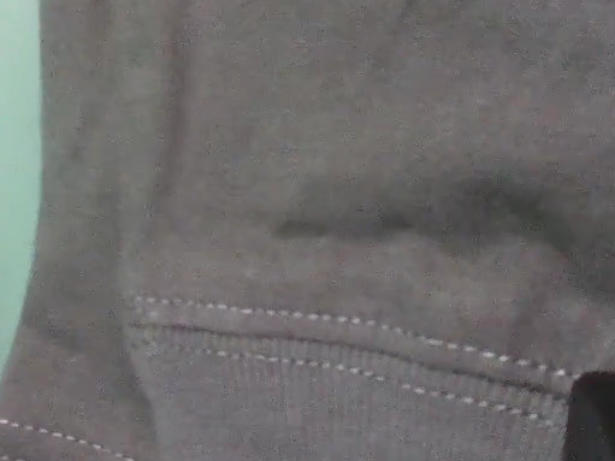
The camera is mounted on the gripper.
<question>I need to know if the surface at (216,171) is closer than 32 centimetres to the camera.</question>
<answer>Yep.</answer>
<question>Tell me how far into the scene the surface at (601,308) sits, measured from the camera. In centimeters, please. A rough figure will do. Don't use digits.</question>
<answer>Thirteen centimetres.</answer>
<question>Tell me the distance from the camera to the surface at (542,198). In centimeters, please. A rough figure will do. Don't use digits.</question>
<answer>Fourteen centimetres.</answer>
<question>In this image, is the surface at (377,390) over 6.1 centimetres away from the camera?</question>
<answer>Yep.</answer>
<question>Could you estimate how far the surface at (237,259) is from the camera? In centimeters, please. A rough figure will do. Don't use digits.</question>
<answer>Sixteen centimetres.</answer>
<question>Along the viewing direction, how far away is the surface at (500,118)? In centimeters, please. A rough figure will do. Don't use digits.</question>
<answer>Fourteen centimetres.</answer>
